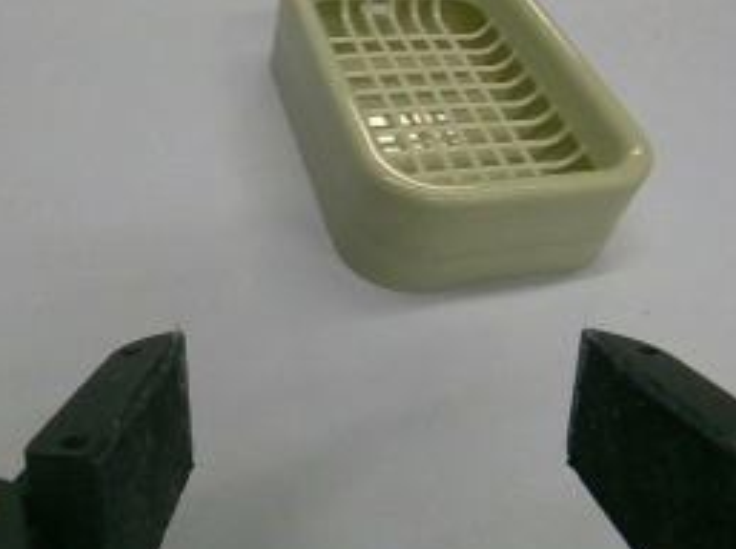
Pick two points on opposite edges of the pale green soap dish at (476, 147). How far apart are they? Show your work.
Physical size ≈ 9.7 cm
Edges: (299, 142), (645, 142)
Size in pixels = 645 − 299 = 346 px
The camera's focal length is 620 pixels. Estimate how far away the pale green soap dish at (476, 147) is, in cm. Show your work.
Depth = focal length × physical size ÷ size in pixels = 620 × 9.7 ÷ 346 = 17.4 cm
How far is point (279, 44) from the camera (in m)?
0.206
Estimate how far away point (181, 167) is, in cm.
18.6
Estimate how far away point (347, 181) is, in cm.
16.0
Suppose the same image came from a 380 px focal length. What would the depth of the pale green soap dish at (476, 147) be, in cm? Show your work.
Depth = focal length × physical size ÷ size in pixels = 380 × 9.7 ÷ 346 = 10.7 cm
